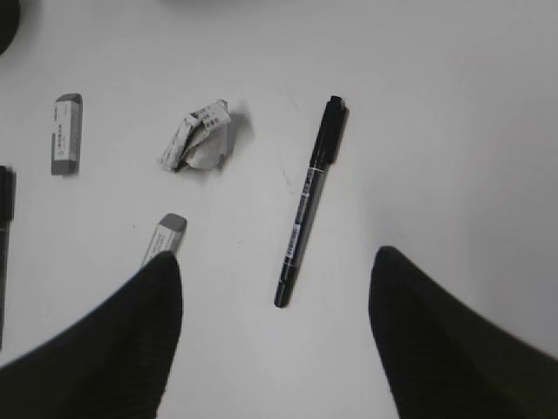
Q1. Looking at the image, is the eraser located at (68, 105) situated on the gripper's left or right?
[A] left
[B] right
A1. [A] left

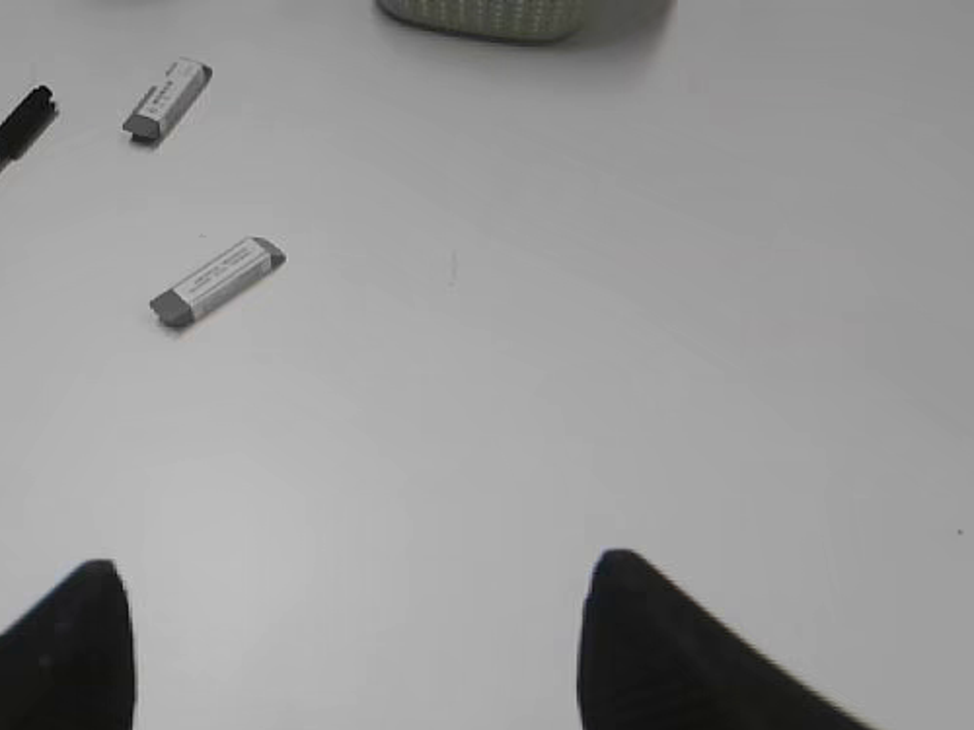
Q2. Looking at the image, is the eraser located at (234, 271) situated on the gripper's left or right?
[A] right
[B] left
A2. [B] left

